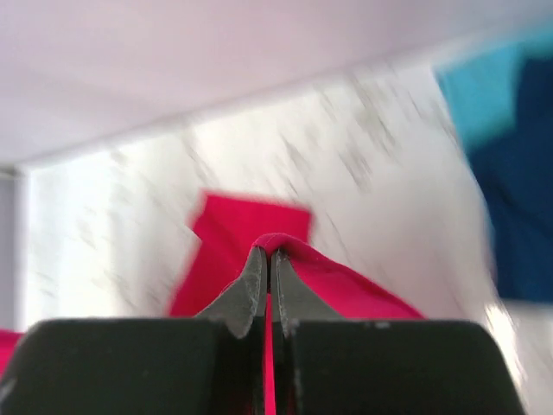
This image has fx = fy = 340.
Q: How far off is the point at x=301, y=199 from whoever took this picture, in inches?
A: roughly 17.0 inches
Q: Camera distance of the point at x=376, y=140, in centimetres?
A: roughly 39.1 centimetres
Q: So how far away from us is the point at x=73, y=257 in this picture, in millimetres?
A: roughly 662 millimetres
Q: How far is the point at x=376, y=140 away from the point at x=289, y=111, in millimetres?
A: roughly 126 millimetres
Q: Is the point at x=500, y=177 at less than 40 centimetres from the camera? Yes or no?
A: yes
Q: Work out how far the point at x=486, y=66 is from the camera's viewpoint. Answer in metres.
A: roughly 0.329 metres
